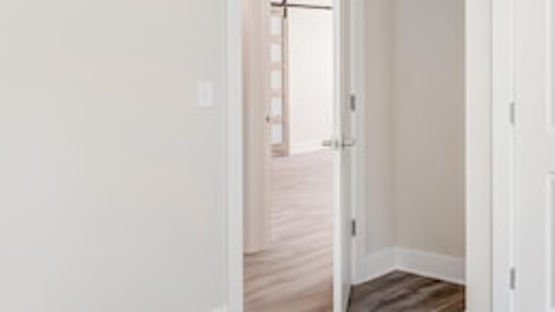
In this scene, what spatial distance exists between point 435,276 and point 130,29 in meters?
2.37

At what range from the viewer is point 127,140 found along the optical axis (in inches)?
123

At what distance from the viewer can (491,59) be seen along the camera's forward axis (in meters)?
2.94

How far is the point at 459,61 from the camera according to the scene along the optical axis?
3.96 meters

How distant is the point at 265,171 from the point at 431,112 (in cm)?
131

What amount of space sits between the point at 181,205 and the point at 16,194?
2.41 ft

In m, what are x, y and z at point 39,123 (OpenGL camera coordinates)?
(-0.88, 0.14, -2.85)

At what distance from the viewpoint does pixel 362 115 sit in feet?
13.6

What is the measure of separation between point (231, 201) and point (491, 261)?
1273mm

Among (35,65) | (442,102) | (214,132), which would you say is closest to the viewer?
(35,65)

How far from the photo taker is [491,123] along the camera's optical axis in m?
2.98

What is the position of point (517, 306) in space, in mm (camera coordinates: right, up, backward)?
(1062, -666, -3000)

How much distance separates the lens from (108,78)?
3.02m

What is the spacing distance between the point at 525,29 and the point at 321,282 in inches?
83.2

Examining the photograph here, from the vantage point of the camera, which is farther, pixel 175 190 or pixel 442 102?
pixel 442 102

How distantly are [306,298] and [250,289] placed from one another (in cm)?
38

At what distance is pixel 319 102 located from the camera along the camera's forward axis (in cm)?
1045

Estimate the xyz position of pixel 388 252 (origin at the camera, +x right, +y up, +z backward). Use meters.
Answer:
(0.72, -0.61, -4.44)

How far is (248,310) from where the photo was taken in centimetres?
384

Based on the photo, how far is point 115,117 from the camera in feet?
10.0

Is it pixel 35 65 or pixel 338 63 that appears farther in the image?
pixel 338 63

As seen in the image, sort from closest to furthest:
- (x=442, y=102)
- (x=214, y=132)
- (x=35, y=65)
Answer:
1. (x=35, y=65)
2. (x=214, y=132)
3. (x=442, y=102)
